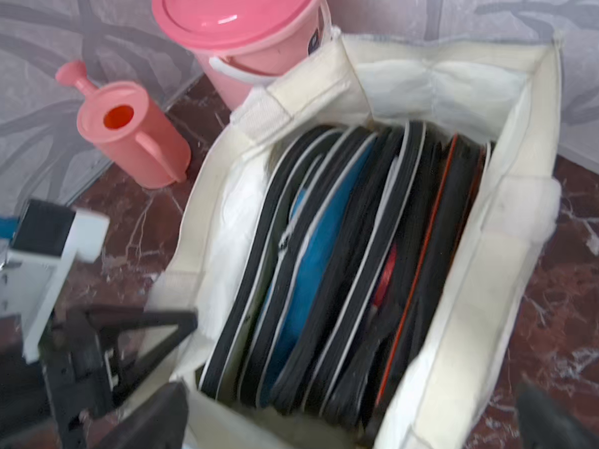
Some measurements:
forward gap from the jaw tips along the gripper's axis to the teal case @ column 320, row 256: 17.8 cm
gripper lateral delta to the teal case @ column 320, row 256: left by 2.6 cm
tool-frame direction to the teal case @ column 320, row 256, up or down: down
